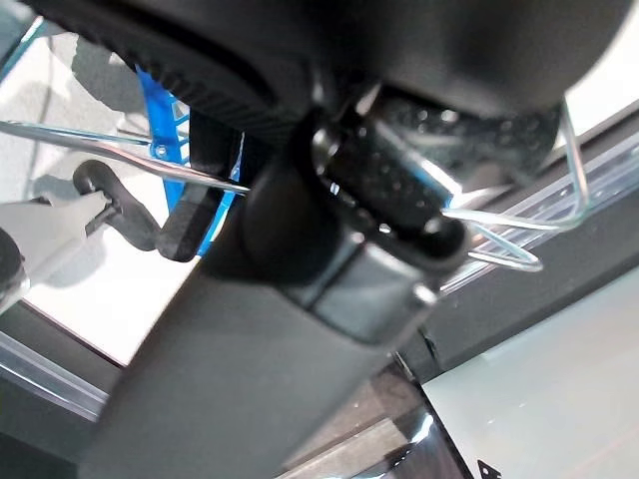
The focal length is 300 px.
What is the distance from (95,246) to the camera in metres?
0.524

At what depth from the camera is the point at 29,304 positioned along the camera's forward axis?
0.542 meters

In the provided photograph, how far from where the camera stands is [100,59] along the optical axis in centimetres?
39.8

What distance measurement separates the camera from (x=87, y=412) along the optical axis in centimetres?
53.7

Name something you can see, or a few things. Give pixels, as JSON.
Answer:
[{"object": "wire handle", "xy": [519, 225]}, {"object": "blue wall", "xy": [164, 130]}]
